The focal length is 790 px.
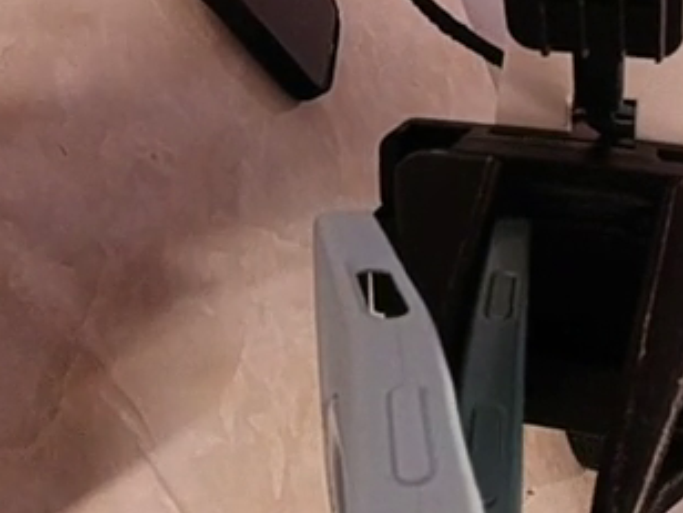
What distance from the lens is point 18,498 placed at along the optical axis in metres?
0.158

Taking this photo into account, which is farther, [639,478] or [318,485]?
[318,485]

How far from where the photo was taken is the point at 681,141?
0.167 metres

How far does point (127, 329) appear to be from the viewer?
0.671ft

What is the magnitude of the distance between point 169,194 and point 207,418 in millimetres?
69

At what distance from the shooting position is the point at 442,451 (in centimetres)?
7.2

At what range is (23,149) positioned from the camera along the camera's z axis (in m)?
0.191

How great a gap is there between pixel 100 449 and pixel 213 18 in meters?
0.172

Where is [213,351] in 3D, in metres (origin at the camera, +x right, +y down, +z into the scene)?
(-0.038, 0.028, 0.232)

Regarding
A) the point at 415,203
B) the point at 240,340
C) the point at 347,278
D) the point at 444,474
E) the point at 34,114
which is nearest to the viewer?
the point at 444,474

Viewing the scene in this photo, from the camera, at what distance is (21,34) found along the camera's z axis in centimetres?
20.0

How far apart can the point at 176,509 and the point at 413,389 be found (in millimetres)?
137

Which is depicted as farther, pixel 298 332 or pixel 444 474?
pixel 298 332

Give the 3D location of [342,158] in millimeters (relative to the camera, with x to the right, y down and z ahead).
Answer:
(0, -43, 343)

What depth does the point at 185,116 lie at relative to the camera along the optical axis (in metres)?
0.255

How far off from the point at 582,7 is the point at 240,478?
160 mm

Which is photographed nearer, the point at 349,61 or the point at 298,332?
the point at 298,332

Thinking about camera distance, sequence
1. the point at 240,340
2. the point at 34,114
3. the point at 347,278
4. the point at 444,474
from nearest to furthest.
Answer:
1. the point at 444,474
2. the point at 347,278
3. the point at 34,114
4. the point at 240,340

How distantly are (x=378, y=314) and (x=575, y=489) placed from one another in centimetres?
43.7

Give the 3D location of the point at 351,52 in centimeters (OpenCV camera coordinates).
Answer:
(0.4, -10.4, 39.0)

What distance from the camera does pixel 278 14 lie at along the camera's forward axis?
308 mm

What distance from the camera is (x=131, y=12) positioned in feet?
0.805
